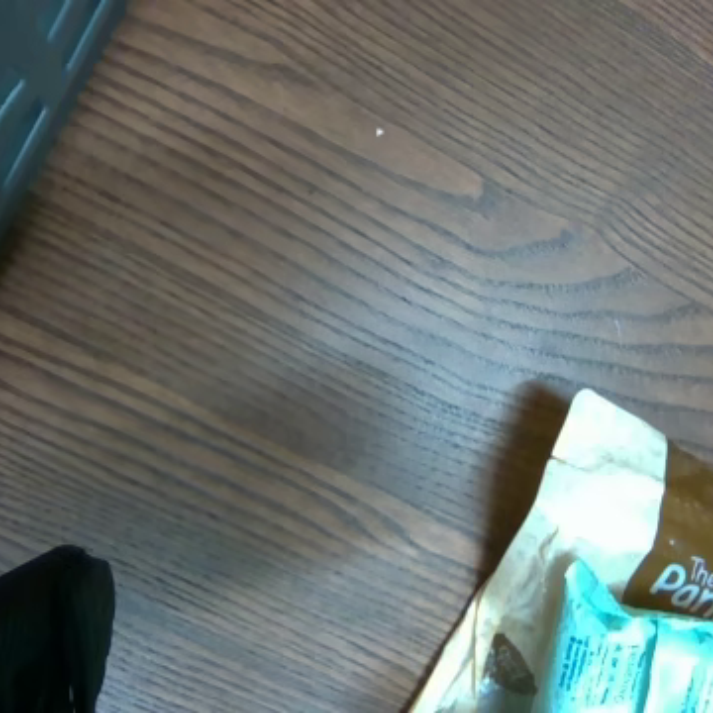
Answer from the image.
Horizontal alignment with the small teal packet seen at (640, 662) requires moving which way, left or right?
right
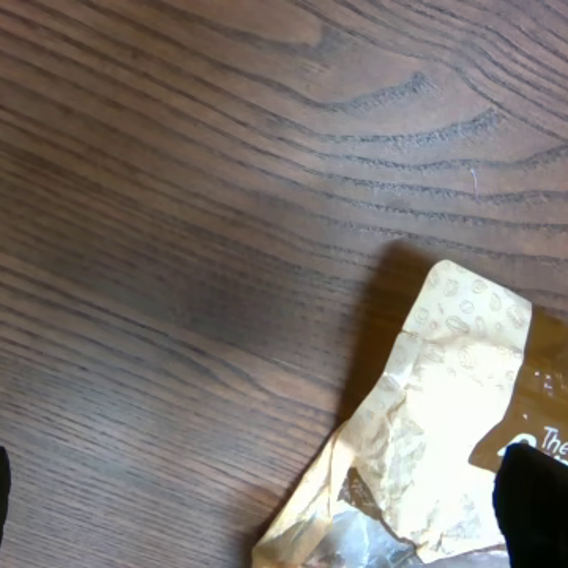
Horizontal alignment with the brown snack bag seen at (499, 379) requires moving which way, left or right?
right
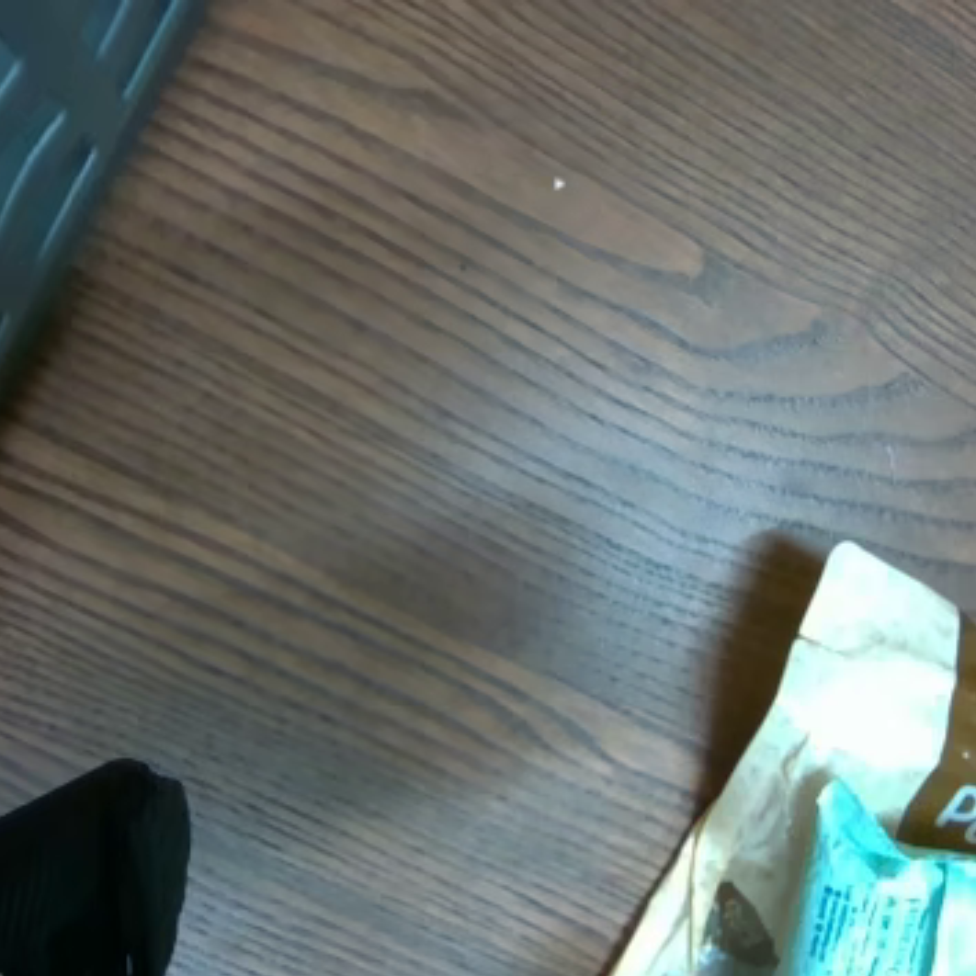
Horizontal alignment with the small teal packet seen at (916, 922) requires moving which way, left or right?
right
